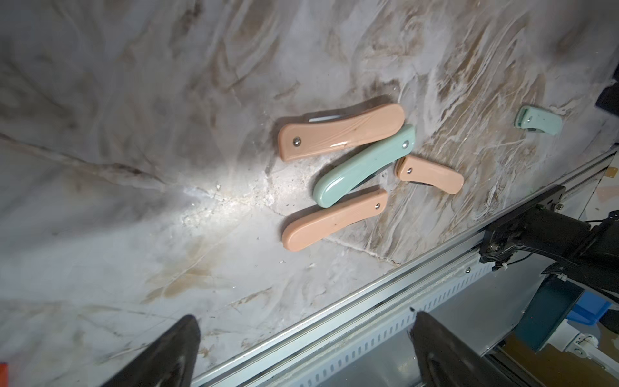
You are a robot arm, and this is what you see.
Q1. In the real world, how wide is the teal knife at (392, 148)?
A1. Approximately 0.8 inches.

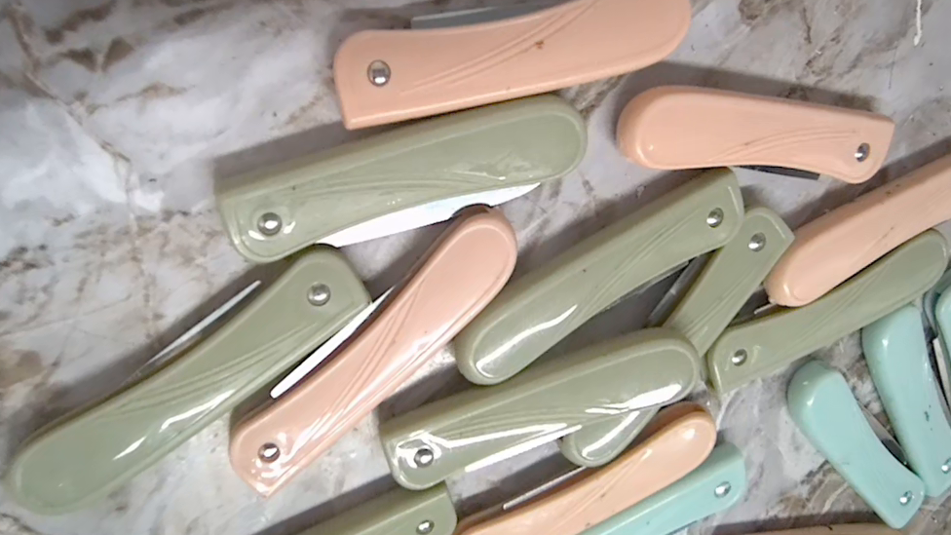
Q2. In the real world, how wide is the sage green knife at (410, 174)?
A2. Approximately 1.0 inches.

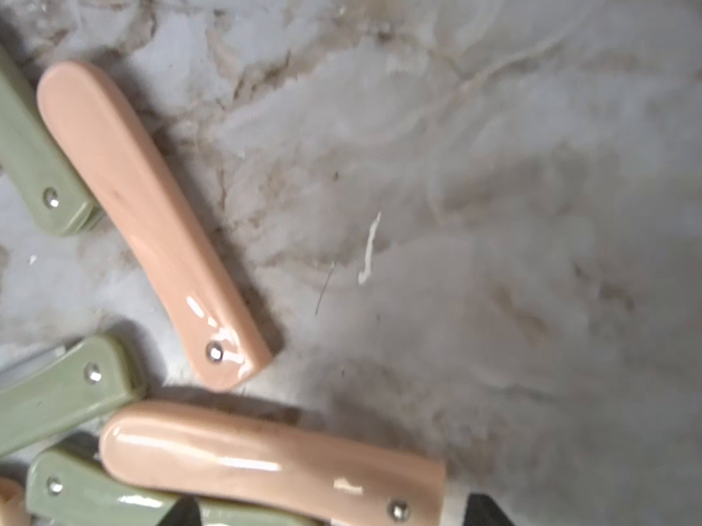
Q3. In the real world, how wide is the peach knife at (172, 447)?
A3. Approximately 0.8 inches.

